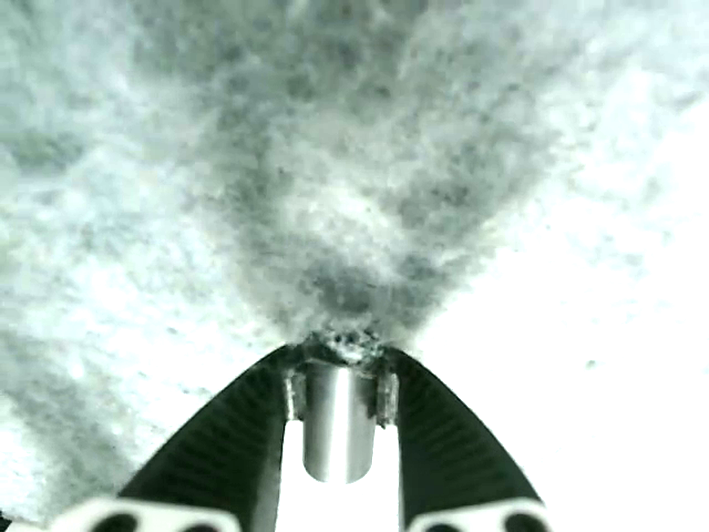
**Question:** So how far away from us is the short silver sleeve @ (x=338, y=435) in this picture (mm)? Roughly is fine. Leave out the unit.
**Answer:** 114

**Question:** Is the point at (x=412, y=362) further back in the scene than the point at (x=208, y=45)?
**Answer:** Yep.

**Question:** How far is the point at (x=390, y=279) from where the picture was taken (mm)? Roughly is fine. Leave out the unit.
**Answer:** 119

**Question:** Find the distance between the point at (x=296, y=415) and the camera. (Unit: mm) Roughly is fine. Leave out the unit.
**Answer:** 116

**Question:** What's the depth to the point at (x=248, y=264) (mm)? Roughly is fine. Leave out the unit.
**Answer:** 123

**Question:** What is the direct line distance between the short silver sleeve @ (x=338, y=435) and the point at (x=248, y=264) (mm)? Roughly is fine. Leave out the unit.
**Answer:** 46

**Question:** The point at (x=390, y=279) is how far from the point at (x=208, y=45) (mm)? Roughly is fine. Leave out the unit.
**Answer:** 62

